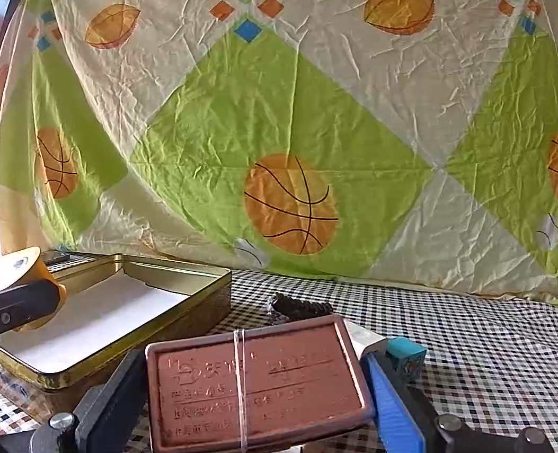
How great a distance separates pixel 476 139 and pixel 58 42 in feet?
2.969

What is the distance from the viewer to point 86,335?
278 millimetres

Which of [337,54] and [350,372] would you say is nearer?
[350,372]

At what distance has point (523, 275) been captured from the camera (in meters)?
0.462

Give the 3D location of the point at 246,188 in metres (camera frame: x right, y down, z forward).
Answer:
(-0.052, -0.062, 0.528)

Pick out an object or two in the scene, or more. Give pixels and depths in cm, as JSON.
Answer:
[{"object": "brown case", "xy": [258, 393], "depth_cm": 9.3}]

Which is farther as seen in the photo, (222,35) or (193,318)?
(222,35)

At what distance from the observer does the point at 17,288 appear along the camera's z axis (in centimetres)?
11.5

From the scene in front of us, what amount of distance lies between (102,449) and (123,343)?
0.154 meters

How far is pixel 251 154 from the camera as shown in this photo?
520 mm

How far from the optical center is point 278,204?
0.522 meters

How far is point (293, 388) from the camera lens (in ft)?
0.311

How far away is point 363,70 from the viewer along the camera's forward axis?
0.481 m

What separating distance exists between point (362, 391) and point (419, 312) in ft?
1.246

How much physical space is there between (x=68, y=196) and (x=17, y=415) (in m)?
0.549

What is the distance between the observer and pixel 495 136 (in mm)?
455

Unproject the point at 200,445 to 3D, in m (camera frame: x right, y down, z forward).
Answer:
(-0.023, 0.065, 0.079)

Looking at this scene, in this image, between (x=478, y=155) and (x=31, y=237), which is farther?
(x=31, y=237)
